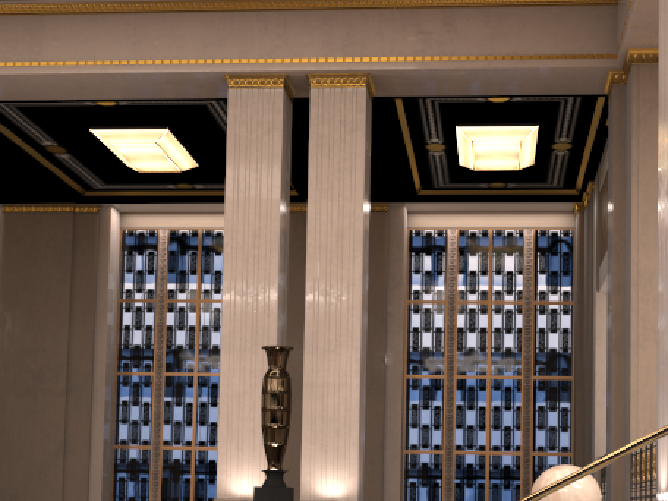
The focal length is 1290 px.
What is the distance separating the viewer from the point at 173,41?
54.2 feet

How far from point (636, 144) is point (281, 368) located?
4.83 meters

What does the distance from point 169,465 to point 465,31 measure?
10578 mm

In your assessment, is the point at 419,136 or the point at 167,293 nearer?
the point at 419,136

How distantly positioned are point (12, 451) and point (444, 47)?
451 inches

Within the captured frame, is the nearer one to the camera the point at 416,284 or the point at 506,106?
the point at 506,106

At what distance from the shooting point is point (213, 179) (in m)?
22.2

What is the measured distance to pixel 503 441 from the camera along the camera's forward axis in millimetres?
22447

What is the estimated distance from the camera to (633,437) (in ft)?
47.1

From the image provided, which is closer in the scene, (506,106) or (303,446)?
(303,446)

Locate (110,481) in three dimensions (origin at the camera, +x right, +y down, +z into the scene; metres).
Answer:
(-4.04, 4.16, 23.10)

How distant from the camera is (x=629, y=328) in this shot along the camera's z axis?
1479cm

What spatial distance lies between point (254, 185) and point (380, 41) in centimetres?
233

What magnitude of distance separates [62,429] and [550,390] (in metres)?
8.65

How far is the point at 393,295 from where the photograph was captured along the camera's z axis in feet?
74.2

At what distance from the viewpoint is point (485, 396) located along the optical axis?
22636 millimetres

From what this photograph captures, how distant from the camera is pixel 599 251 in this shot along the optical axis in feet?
66.6

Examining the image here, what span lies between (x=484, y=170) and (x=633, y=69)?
6.11 metres

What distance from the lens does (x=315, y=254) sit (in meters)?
16.0

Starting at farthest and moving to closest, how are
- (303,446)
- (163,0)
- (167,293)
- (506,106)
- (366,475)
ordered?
(167,293) → (366,475) → (506,106) → (163,0) → (303,446)

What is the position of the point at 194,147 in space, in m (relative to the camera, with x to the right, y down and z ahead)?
(-2.15, -1.57, 20.36)

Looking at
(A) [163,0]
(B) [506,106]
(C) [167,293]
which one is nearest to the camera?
(A) [163,0]

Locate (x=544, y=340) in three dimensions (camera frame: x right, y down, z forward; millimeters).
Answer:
(3716, 1587, 22705)
